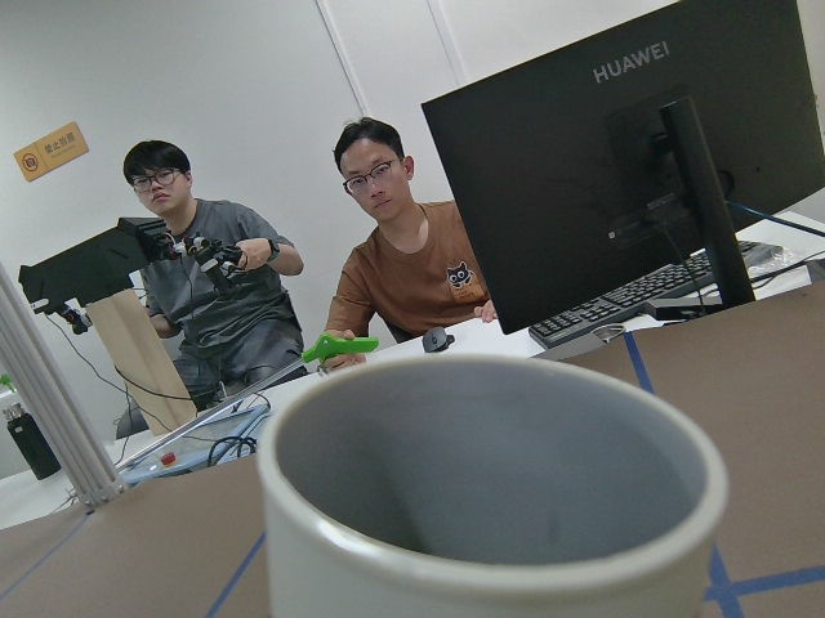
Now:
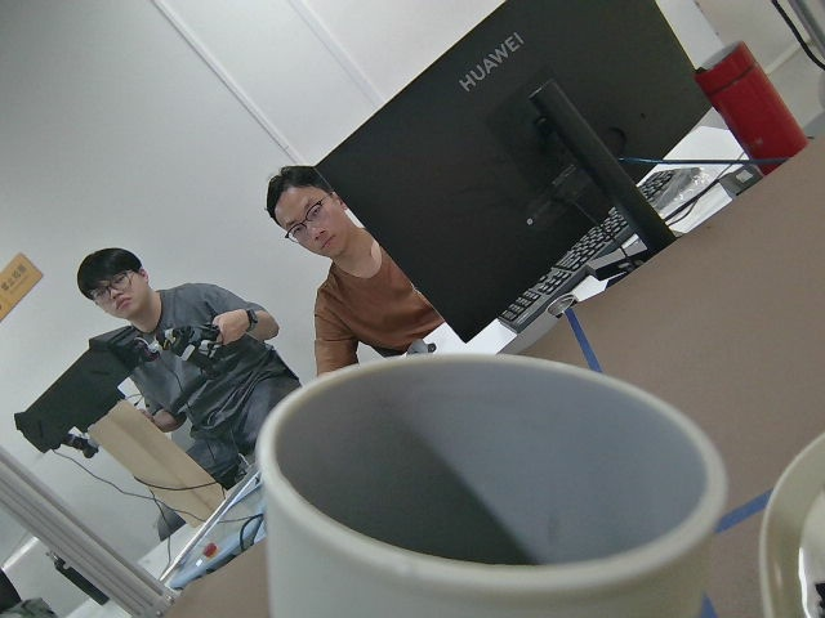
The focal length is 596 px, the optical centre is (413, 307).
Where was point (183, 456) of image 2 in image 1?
[168, 364]
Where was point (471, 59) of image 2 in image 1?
[612, 52]
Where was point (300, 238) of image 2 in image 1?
[357, 191]
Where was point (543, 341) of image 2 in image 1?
[590, 356]
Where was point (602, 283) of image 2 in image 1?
[659, 323]
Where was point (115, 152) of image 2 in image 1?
[198, 55]
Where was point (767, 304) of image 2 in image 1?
out of view
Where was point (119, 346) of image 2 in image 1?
[146, 235]
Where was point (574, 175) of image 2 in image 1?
[670, 205]
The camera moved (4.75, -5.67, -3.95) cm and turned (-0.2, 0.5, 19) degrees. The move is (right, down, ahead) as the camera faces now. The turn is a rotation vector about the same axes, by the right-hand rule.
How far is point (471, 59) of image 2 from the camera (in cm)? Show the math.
In image 1: (612, 52)
Lens distortion: small
Without the rotation = (612, 52) rotated by (0.2, -0.5, -19) degrees = (513, 0)
Shift in y = 0 - 59 = -59 px
Pixels from centre = 0 - 307 = -307 px
Depth = (focal length * move down - pixels from centre * move ahead) / shift = (596 * (-5.67) - (-307) * (-3.95)) / (-59) = (-3379.32 - 1212.65) / (-59) = -4591.97 / (-59) = 77.8 cm
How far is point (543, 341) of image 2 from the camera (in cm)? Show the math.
In image 1: (590, 356)
Lens distortion: small
Without the rotation = (590, 356) rotated by (0.2, -0.5, -19) degrees = (590, 295)
Shift in x = 590 - 543 = 47 px
Pixels from centre = 590 - 413 = 177 px
Depth = (focal length * move right - pixels from centre * move ahead) / shift = (596 * 4.75 - 177 * (-3.95)) / 47 = (2831 - (-699.15)) / 47 = 3530.15 / 47 = 75.1 cm
